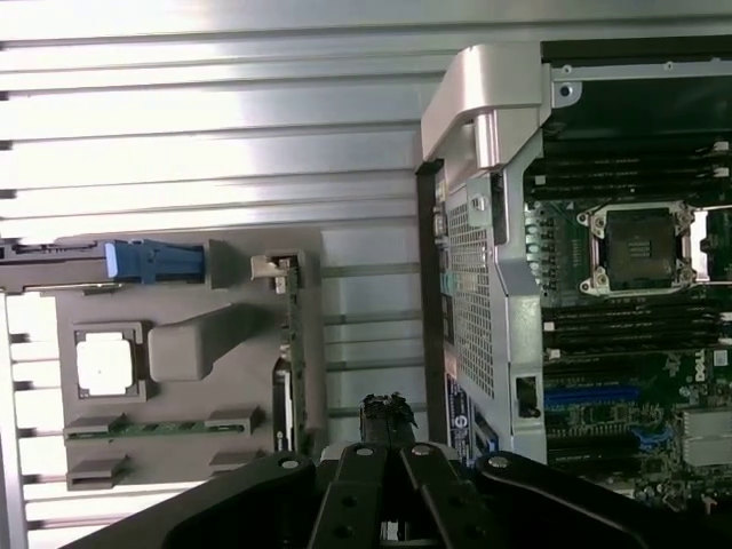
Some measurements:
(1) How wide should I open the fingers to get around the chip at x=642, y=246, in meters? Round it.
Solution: 0.06 meters
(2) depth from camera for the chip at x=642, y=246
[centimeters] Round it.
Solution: 36 centimeters
